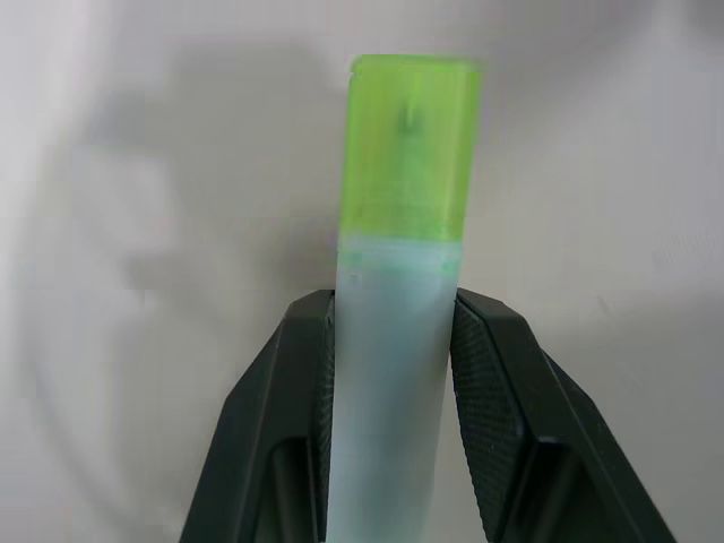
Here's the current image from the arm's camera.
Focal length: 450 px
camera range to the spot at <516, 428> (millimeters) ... 61
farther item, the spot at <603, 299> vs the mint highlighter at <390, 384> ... spot at <603, 299>
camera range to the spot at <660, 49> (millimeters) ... 113
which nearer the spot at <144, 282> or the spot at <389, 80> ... spot at <389, 80>
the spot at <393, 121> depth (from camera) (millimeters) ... 82
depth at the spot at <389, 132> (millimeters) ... 82
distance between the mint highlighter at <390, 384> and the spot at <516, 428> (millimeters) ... 31
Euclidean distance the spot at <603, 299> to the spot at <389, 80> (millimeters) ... 74
